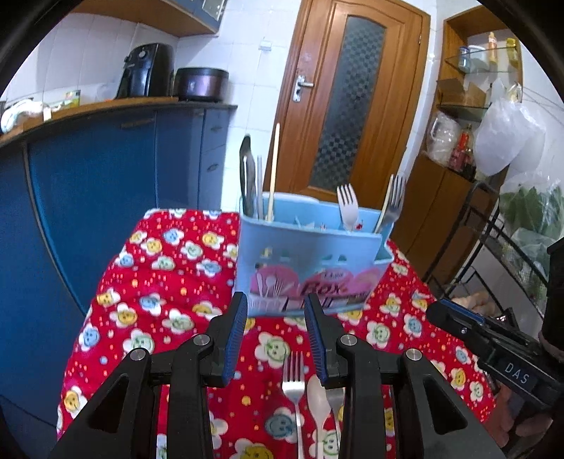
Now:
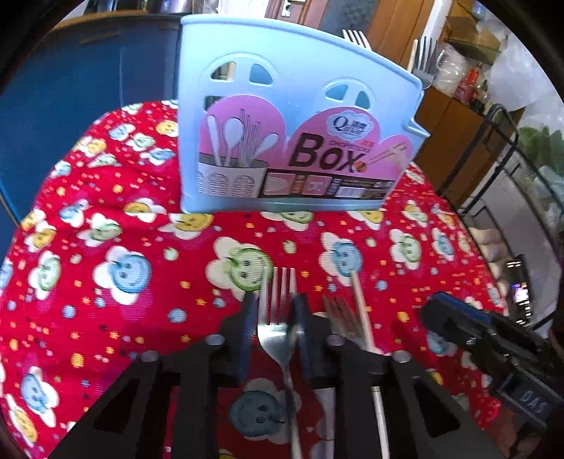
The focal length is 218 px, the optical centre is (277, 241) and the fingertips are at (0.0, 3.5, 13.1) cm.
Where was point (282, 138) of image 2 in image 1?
[296, 284]
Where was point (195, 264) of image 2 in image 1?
[247, 347]
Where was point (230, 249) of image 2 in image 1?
[267, 339]
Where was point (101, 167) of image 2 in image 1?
[166, 271]
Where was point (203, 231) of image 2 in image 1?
[251, 329]
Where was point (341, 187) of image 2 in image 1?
[332, 301]
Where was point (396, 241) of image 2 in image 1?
[370, 330]
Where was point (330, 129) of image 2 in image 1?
[323, 278]
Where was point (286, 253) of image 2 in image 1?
[298, 343]
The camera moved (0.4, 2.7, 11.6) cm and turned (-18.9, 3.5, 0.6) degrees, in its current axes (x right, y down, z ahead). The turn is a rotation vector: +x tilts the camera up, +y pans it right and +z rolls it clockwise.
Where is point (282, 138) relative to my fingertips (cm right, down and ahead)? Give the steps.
In image 1: (296, 284)
Lens distortion: too large to triangulate
Estimated depth ≈ 11.5 cm
Right of the camera ≈ 0.3 cm
Down from the camera ≈ -5.9 cm
From the fingertips = (right, down, depth) − fingertips = (0.3, -5.9, 11.5) − (0.0, 3.5, 13.1) = (0.3, -9.4, -1.6) cm
Between the fingers? no
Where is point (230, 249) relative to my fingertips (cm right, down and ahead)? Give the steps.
In image 1: (267, 339)
Lens distortion: small
With the camera's turn undone = (267, 339) rotated by (18.9, -3.5, -0.6) degrees = (255, 262)
Shift in x = 255 − 230 = 25 px
Pixels from centre = 255 − 277 = -22 px
Depth = (focal length × move right − pixels from centre × move ahead) / shift = (218 × 0.4 − (-22) × 11.6) / 25 = (87.2 − (-255.2)) / 25 = 342.4 / 25 = 13.7 cm
Right of the camera = (x − centre x) × depth / focal length = (230 − 277) × 13.7 / 218 = -3.0 cm
Down from the camera = (y − centre y) × depth / focal length = (249 − 241) × 13.7 / 218 = 0.5 cm
From the fingertips = (right, down, depth) − fingertips = (-3.0, 0.5, 13.7) − (0.0, 3.5, 13.1) = (-3.0, -3.0, 0.6) cm
Between the fingers? no
